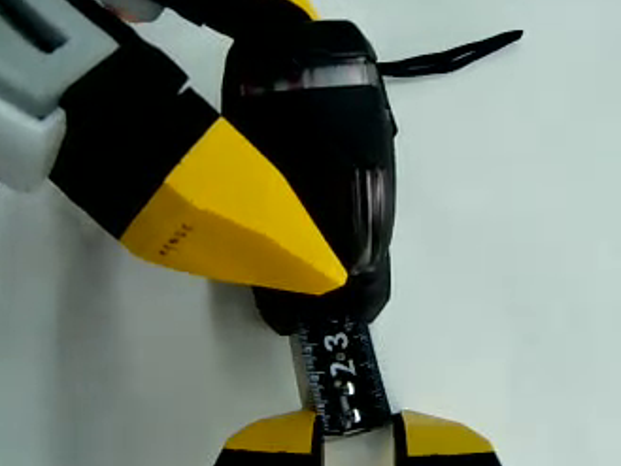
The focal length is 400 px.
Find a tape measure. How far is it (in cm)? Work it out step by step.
Pixel: (336, 348)
Edges: (308, 384), (378, 366)
Span in the image = √((378 − 308)² + (384 − 366)²) = 72 px
True span ≈ 2.3 cm
Distance from the camera = focal length × true span / span in the image = 400 × 2.3 / 72 = 12.8 cm
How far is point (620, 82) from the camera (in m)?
0.242
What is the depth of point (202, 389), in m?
0.127
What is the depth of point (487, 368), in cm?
13.5
